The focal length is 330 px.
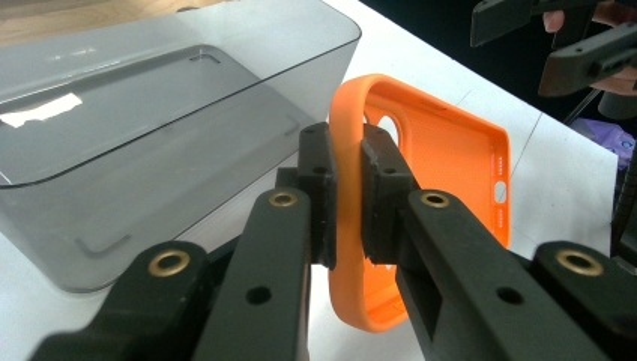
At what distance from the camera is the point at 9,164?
0.203 metres

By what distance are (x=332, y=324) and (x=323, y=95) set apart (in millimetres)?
158

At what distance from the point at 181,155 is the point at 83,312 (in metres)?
0.099

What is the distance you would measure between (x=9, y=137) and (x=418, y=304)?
0.276 metres

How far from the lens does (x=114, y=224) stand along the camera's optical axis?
146 mm

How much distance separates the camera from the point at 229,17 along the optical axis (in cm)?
31.6

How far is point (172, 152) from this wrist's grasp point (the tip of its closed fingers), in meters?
0.080

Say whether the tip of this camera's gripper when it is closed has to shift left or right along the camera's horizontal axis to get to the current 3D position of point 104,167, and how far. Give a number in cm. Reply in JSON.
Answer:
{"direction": "left", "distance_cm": 8.3}

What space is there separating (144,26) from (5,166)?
19.7 cm

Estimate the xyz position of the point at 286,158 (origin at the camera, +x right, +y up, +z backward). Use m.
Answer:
(-0.027, 0.018, -0.272)

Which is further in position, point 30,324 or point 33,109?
point 33,109

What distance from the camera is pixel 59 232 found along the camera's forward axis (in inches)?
4.90

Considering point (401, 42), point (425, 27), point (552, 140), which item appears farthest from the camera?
point (425, 27)

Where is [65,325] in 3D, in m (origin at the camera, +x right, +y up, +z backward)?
(-0.127, -0.072, -0.162)

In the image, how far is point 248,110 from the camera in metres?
0.173

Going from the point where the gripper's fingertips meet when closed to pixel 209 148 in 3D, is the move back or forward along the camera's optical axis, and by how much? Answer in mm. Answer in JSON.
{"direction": "forward", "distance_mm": 60}

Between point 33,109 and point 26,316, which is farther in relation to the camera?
point 33,109

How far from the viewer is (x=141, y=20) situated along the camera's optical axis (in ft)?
1.106

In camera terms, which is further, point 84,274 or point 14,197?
point 84,274

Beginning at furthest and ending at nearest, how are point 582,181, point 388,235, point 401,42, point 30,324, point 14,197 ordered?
1. point 401,42
2. point 582,181
3. point 30,324
4. point 14,197
5. point 388,235

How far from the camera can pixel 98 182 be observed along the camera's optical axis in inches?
4.75

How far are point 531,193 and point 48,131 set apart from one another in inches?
16.82

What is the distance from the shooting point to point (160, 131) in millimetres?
129

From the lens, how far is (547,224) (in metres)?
0.313

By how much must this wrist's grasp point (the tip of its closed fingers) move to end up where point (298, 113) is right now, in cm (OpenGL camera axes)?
(-1.9, 4.3, -12.3)

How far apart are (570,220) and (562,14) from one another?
0.206 m

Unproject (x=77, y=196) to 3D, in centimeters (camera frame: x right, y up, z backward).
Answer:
(-8.7, -0.6, -11.7)
